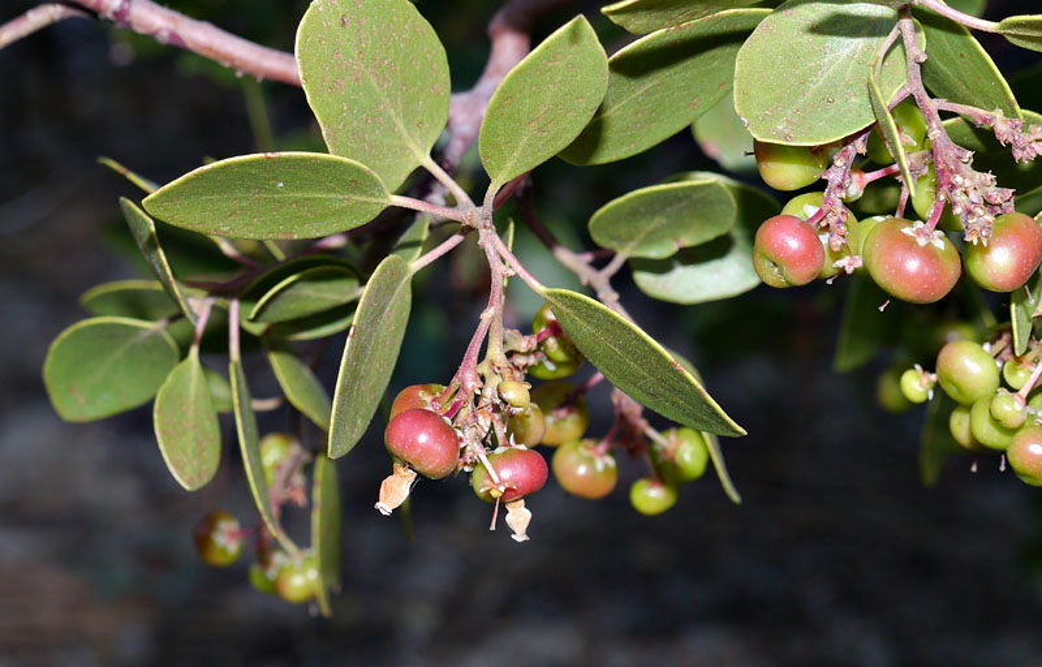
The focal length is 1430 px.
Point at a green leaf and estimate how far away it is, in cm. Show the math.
Position in the image: (271, 197)
Opposite edges: (143, 202), (386, 192)
Apparent span = sqrt((386 - 143)^2 + (202 - 192)^2) = 243 px
Real span: about 2.6 cm
Depth = focal length * real span / apparent span = 1430 * 2.6 / 243 = 15.3 cm
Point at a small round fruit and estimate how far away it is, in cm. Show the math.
Position in the image: (911, 262)
Opposite edges: (864, 240), (955, 283)
Apparent span = sqrt((955 - 864)^2 + (283 - 240)^2) = 101 px
Real span: about 1.0 cm
Depth = focal length * real span / apparent span = 1430 * 1.0 / 101 = 14.2 cm
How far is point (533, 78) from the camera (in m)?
0.149
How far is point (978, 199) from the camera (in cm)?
14.4
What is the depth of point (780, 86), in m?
0.150
